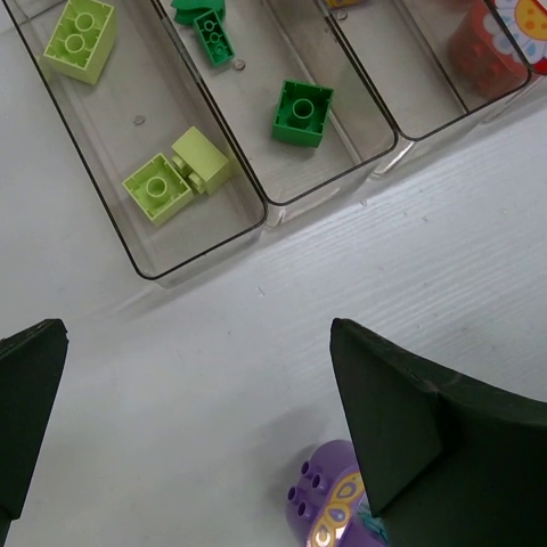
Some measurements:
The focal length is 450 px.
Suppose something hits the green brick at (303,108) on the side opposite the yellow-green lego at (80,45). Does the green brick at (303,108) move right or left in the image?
Left
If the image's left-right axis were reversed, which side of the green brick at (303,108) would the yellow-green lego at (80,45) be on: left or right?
Right
